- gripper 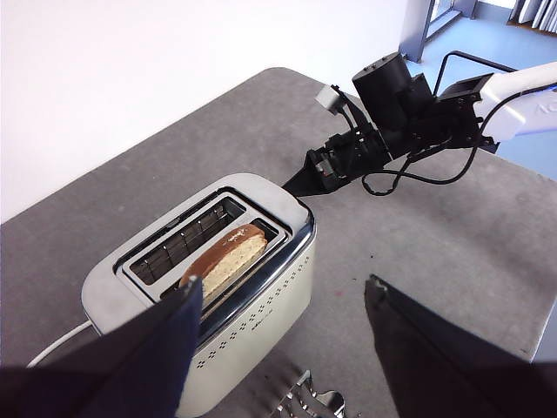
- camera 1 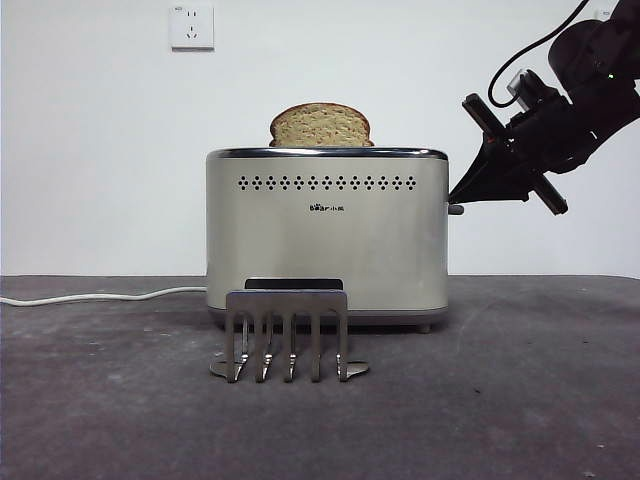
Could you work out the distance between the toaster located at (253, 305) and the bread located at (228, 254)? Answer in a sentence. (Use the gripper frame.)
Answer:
A string stretched from the toaster located at (253, 305) to the bread located at (228, 254) would measure 0.064 m.
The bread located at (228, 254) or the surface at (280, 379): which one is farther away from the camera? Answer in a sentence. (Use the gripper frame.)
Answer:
Of the bread located at (228, 254) and the surface at (280, 379), the more distant from the viewpoint is the surface at (280, 379).
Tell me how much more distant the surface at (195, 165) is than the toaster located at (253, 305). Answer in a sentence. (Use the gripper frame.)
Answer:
The camera's distance to the surface at (195, 165) is greater than its distance to the toaster located at (253, 305) by 0.393 m.
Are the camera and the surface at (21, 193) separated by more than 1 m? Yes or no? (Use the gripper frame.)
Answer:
No.
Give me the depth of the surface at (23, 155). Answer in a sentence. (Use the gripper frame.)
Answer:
The range from the camera to the surface at (23, 155) is 0.670 m.
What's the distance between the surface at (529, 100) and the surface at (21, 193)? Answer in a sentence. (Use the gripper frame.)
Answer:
The straight-line distance between the surface at (529, 100) and the surface at (21, 193) is 0.777 m.
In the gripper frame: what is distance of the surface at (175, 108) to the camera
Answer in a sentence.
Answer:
The surface at (175, 108) sits 0.885 m from the camera.
